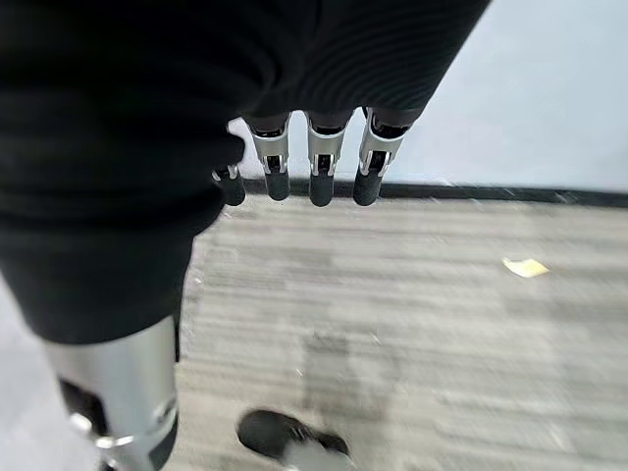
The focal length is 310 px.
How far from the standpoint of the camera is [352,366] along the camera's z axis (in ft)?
1.77

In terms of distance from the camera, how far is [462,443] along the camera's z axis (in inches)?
18.44

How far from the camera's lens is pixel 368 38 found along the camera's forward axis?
65mm

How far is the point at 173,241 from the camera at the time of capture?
0.208ft

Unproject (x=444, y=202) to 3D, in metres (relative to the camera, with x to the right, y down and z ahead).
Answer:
(0.282, -0.095, 0.603)

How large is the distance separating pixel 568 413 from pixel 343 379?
0.33 meters

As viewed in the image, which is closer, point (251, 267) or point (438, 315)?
point (438, 315)

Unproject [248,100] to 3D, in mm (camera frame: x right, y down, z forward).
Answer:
(-11, -32, 66)

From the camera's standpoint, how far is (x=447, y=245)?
572 mm

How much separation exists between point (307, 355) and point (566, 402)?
39.7 centimetres

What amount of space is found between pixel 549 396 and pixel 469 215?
0.31 meters

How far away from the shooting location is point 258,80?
0.06 m

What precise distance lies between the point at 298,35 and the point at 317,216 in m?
0.59

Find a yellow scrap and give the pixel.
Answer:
[526, 267]

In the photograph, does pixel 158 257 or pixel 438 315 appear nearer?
pixel 158 257

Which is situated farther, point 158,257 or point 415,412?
point 415,412

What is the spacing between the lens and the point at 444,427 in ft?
1.58

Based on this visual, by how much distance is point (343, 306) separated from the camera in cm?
57.6
